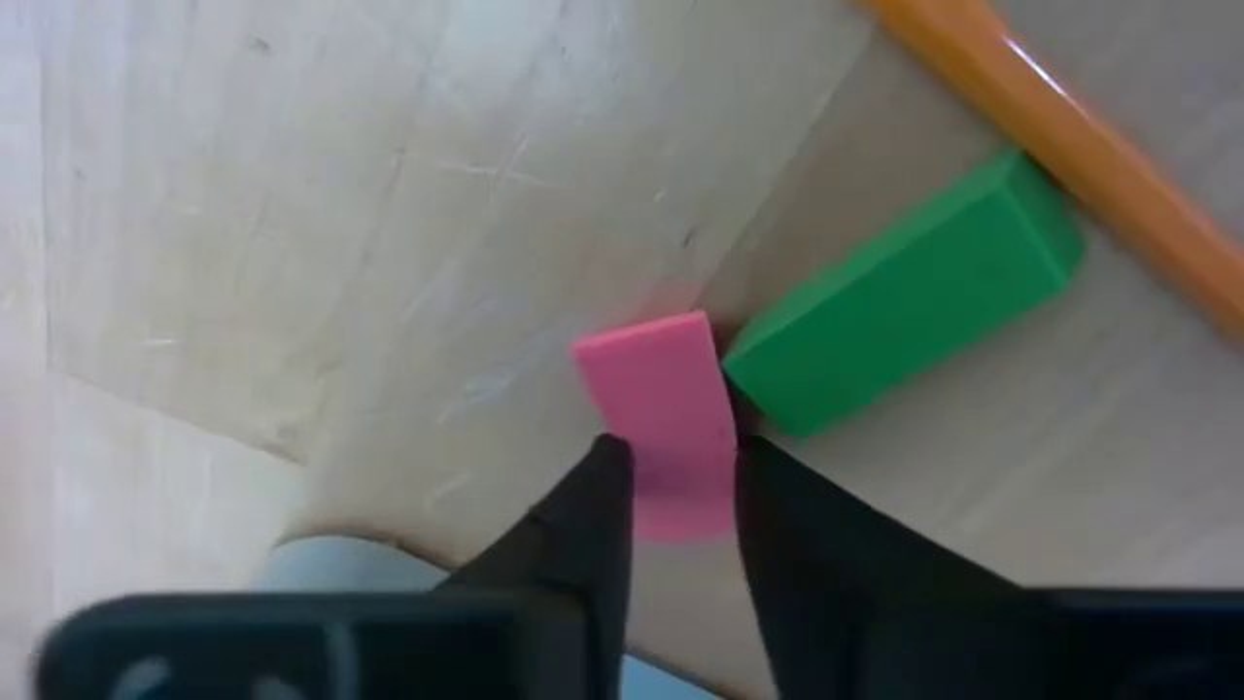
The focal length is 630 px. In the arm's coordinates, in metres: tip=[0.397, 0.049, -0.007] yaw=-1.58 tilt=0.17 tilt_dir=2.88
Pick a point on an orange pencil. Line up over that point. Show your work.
Orange pencil: at (1060, 156)
Where the gripper would land: (684, 465)
Gap right in the picture ≈ 0.044 m
Gap up in the picture ≈ 0.054 m
Picture right, in the arm's axes = (cos(yaw), sin(yaw)) = (cos(-1.58), sin(-1.58)) = (-0.009, -1.000)
Picture up, in the arm's axes = (-sin(yaw), cos(yaw)) = (1.000, -0.009)
Move = gap right · picture right + gap up · picture up = 0.044 · (-0.009, -1.000) + 0.054 · (1.000, -0.009) = (0.054, -0.044) m
New position = tip + move = (0.397, 0.049) + (0.054, -0.044) = (0.451, 0.005) m
Length of the move = √(0.054² + (-0.044)²) = 0.070 m
Lined up before the move (within 0.02 m)? 0.070 ≥ 0.02, so no
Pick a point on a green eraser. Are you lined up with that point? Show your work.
Green eraser: at (898, 290)
Where the gripper would land: (684, 465)
Gap right in the picture ≈ 0.027 m
Gap up in the picture ≈ 0.037 m
Picture right, in the arm's axes = (cos(yaw), sin(yaw)) = (cos(-1.58), sin(-1.58)) = (-0.009, -1.000)
Picture up, in the arm's axes = (-sin(yaw), cos(yaw)) = (1.000, -0.009)
Move = gap right · picture right + gap up · picture up = 0.027 · (-0.009, -1.000) + 0.037 · (1.000, -0.009) = (0.037, -0.027) m
New position = tip + move = (0.397, 0.049) + (0.037, -0.027) = (0.434, 0.022) m
Length of the move = √(0.037² + (-0.027)²) = 0.046 m
Lined up (within 0.02 m)? 0.046 ≥ 0.02, so no
